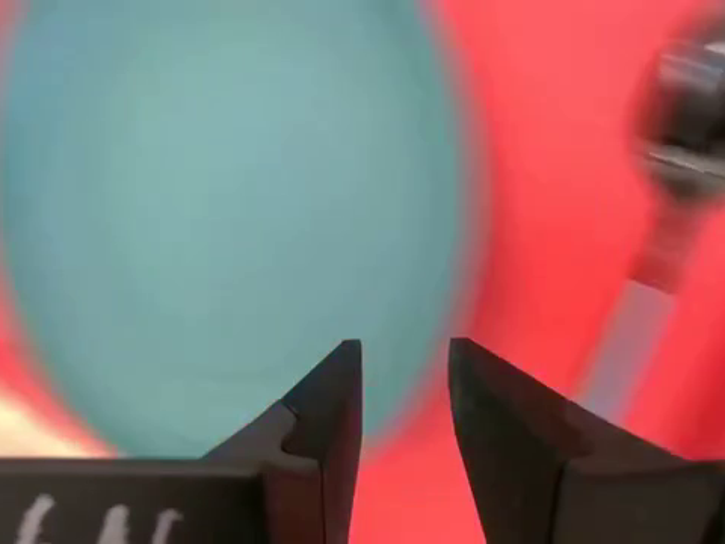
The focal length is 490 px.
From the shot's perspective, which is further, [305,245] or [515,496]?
[305,245]

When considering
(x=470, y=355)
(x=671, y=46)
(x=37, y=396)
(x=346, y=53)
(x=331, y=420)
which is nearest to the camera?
(x=331, y=420)

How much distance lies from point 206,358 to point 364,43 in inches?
6.03

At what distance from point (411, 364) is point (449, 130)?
0.089 meters

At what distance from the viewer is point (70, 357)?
0.800 feet

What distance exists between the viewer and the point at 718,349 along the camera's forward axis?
153mm

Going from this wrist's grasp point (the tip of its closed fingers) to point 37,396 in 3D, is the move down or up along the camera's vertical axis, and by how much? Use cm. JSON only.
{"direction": "down", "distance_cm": 5.3}

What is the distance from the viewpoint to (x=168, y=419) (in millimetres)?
229

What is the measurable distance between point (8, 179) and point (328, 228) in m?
0.174

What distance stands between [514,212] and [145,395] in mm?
191

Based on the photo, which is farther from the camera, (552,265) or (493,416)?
(552,265)

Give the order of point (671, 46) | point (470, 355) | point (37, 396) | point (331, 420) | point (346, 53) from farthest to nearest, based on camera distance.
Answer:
point (37, 396) > point (346, 53) > point (671, 46) > point (470, 355) > point (331, 420)

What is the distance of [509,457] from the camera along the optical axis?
7.2cm

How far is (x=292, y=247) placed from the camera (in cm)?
20.3

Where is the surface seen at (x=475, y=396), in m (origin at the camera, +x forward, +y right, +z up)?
(0.085, 0.020, -0.022)

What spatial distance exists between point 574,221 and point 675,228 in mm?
30

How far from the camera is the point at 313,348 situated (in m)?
0.202

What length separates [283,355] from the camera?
0.209m

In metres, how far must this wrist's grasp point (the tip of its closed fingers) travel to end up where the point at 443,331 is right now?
0.079

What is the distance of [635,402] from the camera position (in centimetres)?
16.6

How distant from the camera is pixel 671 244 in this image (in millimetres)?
156

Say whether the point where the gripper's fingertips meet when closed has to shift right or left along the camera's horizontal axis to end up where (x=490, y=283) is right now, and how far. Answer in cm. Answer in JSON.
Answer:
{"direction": "right", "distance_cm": 3.8}

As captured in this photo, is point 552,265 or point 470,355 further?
point 552,265

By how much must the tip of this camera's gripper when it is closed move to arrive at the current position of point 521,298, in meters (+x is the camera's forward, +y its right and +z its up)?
(0.067, 0.049, 0.010)

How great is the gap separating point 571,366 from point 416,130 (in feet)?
0.330

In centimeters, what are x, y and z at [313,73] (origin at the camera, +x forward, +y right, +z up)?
(18.9, -1.9, 7.7)

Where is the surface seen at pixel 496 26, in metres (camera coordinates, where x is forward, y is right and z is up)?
(0.169, 0.046, 0.085)
